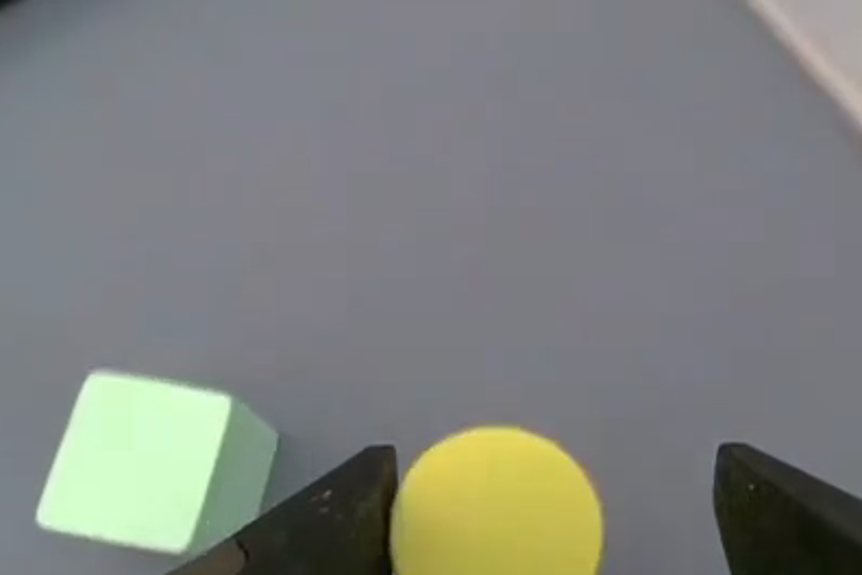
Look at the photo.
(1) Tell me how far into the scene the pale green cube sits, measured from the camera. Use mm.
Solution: 130 mm
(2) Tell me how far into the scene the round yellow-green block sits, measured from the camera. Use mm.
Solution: 90 mm
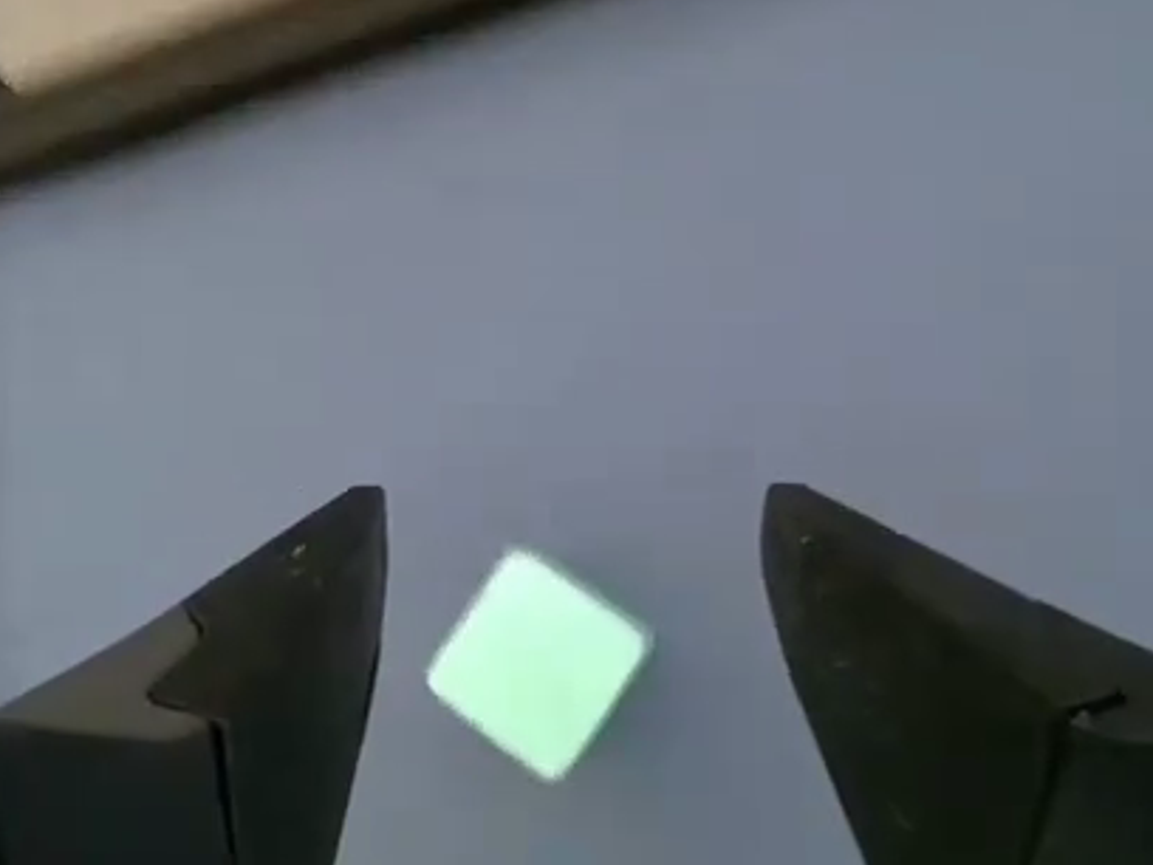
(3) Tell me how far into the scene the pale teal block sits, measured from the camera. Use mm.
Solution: 162 mm
